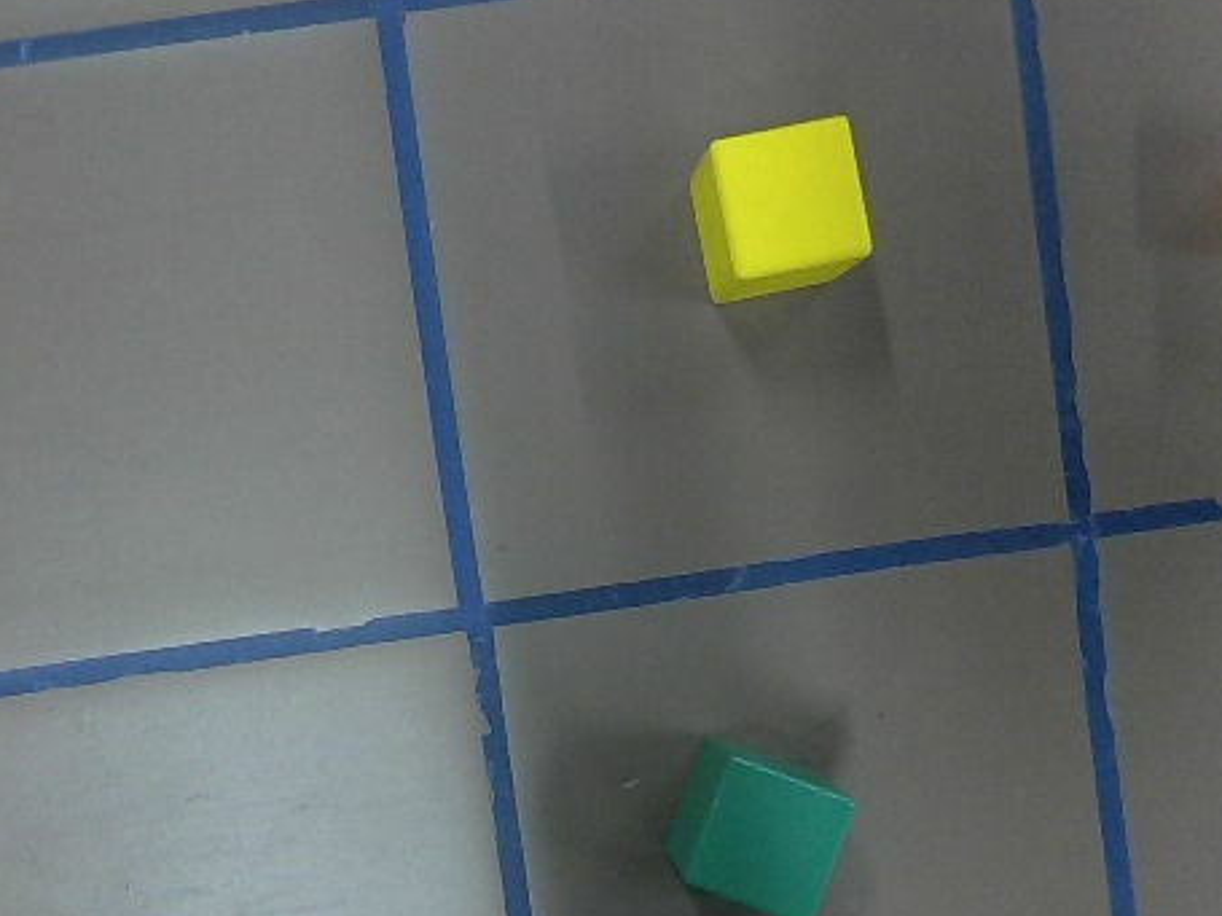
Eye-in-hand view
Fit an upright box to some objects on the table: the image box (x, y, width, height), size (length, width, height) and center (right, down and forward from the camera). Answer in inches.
1. yellow cube: [690, 116, 183, 188], [2.2, 2.2, 2.0], [2.3, -3.3, 18.9] in

